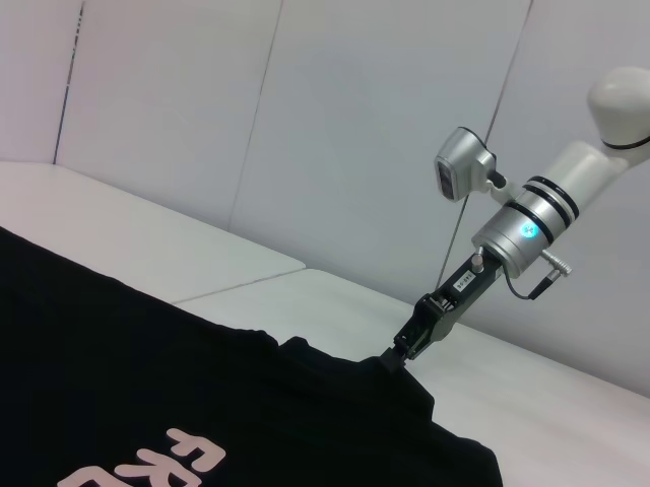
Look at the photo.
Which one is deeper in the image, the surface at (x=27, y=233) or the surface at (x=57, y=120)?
the surface at (x=57, y=120)

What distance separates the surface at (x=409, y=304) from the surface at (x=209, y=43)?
approx. 21 inches

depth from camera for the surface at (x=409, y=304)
approx. 37 inches

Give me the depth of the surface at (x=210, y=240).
approx. 38 inches

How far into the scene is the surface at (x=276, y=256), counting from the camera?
approx. 39 inches

